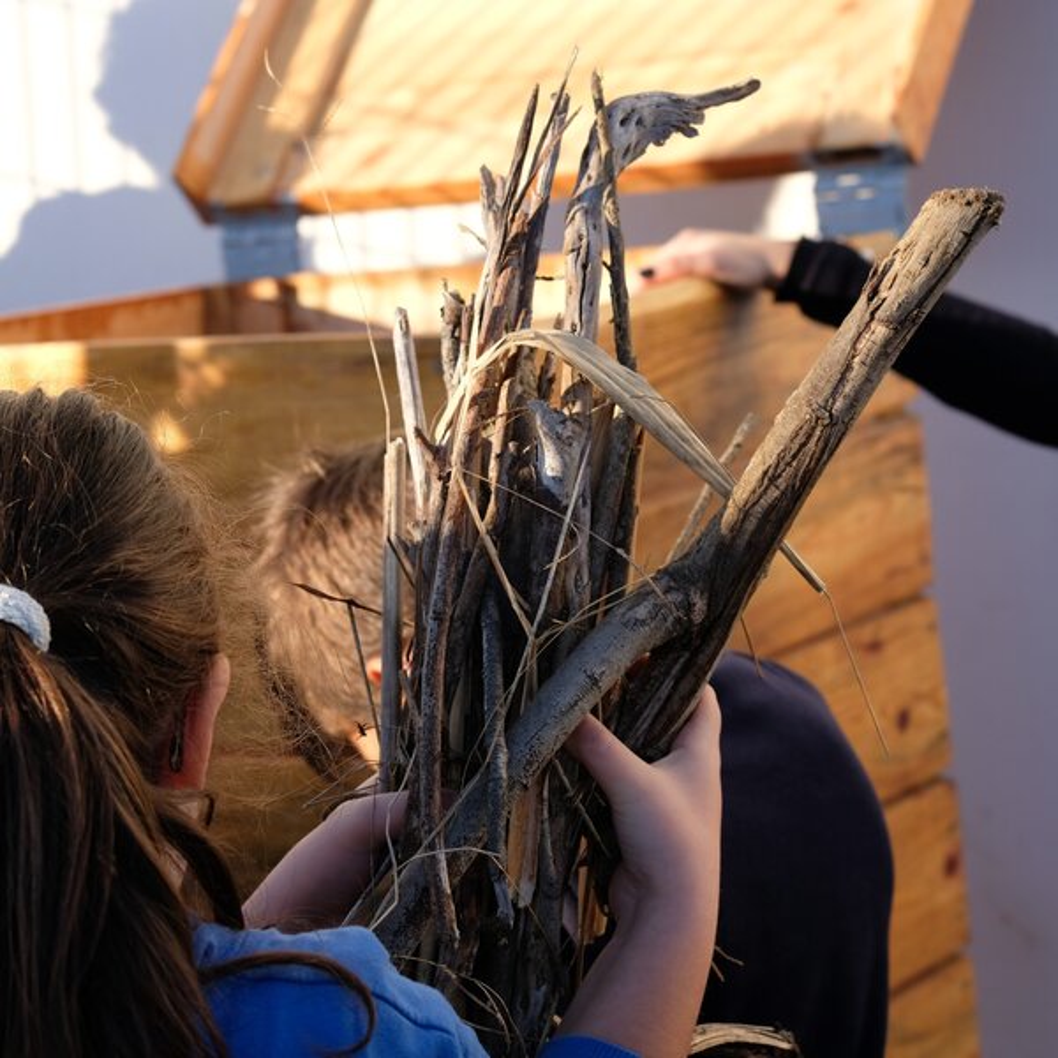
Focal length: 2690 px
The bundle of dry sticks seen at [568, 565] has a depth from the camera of 1.51 meters.
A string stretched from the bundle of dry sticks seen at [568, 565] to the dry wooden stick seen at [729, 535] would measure 0.09 meters.
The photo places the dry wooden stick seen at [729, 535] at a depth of 1.48 meters.
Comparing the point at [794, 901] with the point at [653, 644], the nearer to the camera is the point at [653, 644].
